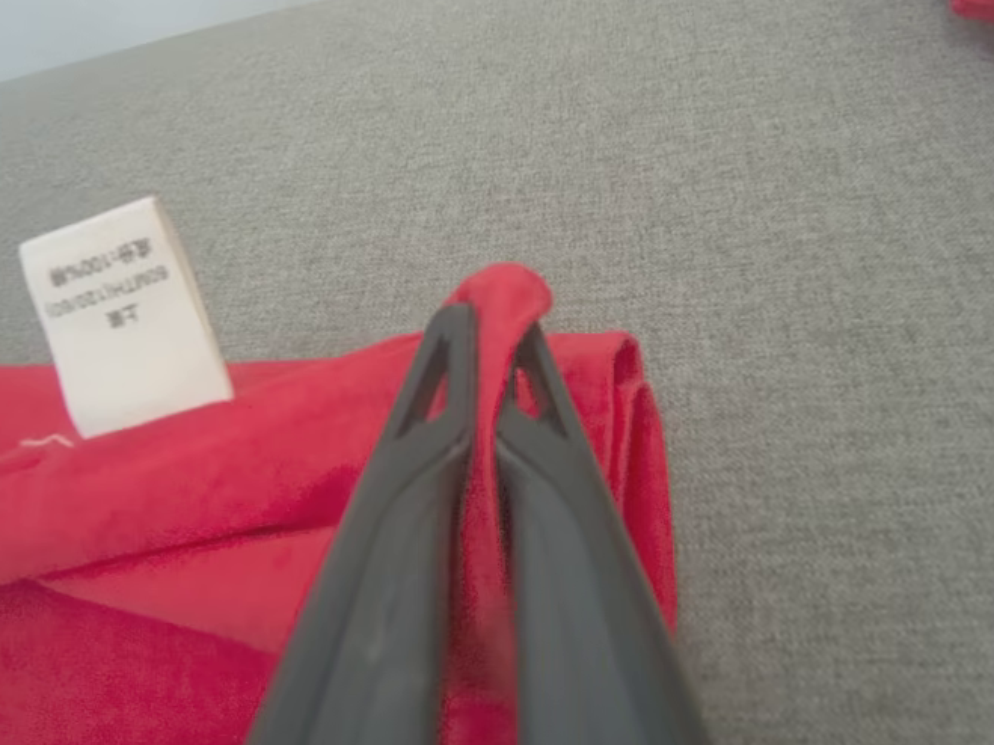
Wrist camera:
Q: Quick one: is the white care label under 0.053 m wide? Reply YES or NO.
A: YES.
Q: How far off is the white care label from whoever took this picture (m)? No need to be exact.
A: Somewhere near 0.11 m.
